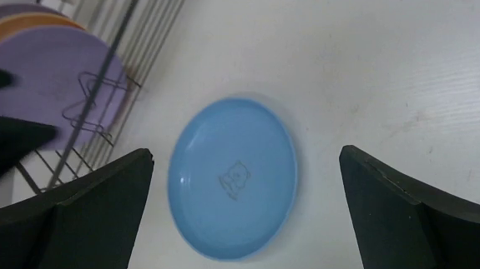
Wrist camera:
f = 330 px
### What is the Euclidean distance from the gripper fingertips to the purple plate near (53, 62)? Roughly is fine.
Roughly 0.42m

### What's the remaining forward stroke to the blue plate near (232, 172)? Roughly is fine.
Roughly 0.13m

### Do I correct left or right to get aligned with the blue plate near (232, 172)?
Left

